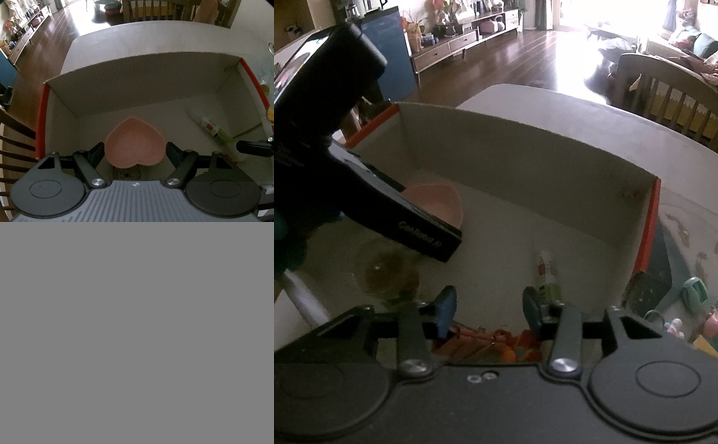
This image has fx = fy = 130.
(1) Determine whether the pink heart-shaped bowl at [135, 143] is positioned farther from the camera than the cardboard box at [140, 80].
Solution: Nope
(2) How far apart are the pink heart-shaped bowl at [135, 143] and the cardboard box at [140, 80] in real space, point to point? Reply in plain English.
Solution: Around 9.0 cm, point to point.
(3) Give me the depth of the point at [196, 114]. Reply in plain English.
Solution: Somewhere near 21.2 cm.
